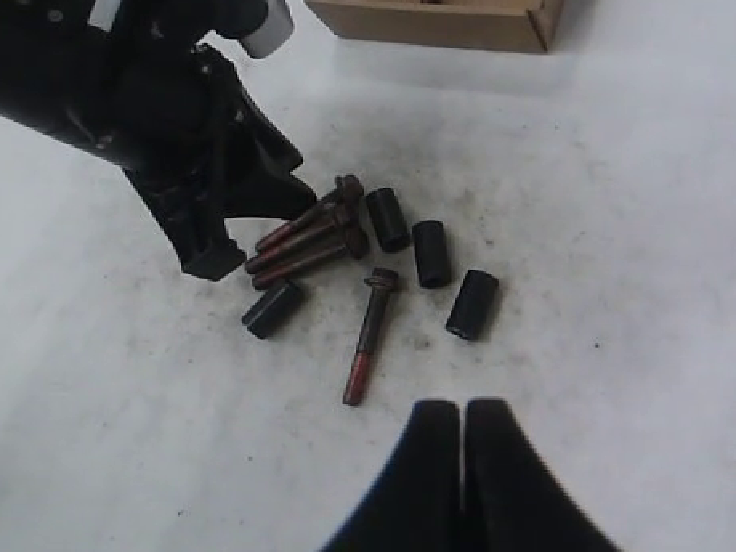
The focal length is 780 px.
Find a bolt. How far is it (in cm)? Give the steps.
Pixel: (384, 281)
Opposite edges: (346, 403), (386, 269)
Size in pixels = √((386 − 346)² + (403 − 269)²) = 140 px
Physical size ≈ 7.3 cm
Depth = focal length × physical size ÷ size in pixels = 780 × 7.3 ÷ 140 = 40.7 cm
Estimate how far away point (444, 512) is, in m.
0.085
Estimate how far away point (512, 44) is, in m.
0.460
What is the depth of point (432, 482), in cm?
9.1
